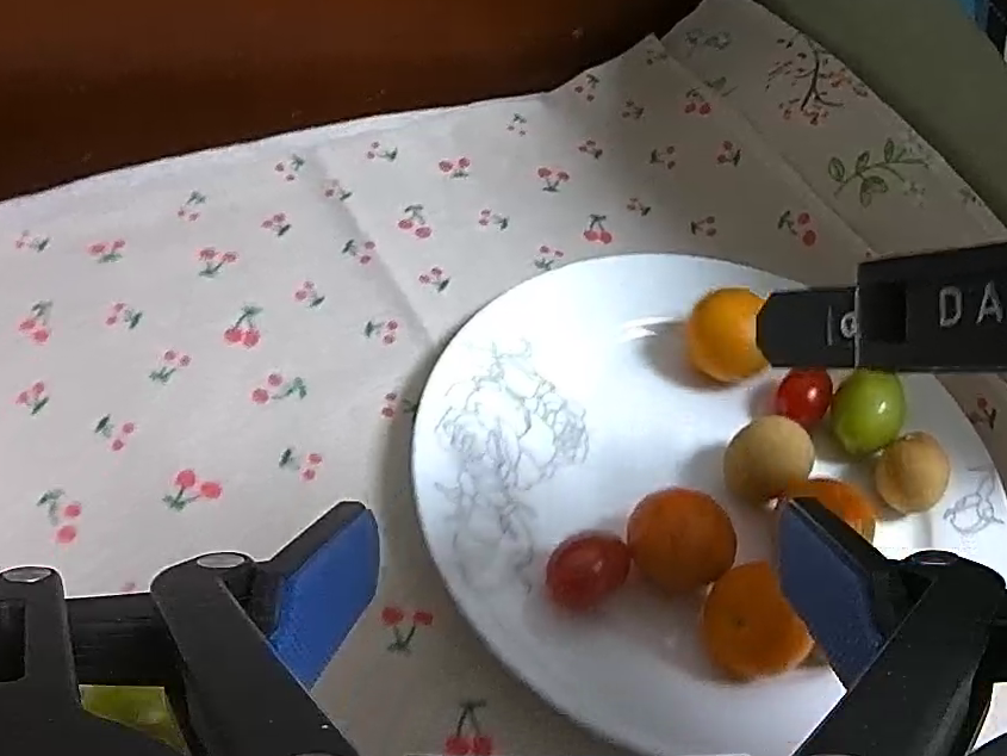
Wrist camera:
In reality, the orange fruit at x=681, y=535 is 0.03 metres wide.
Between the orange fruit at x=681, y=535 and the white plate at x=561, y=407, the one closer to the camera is the orange fruit.
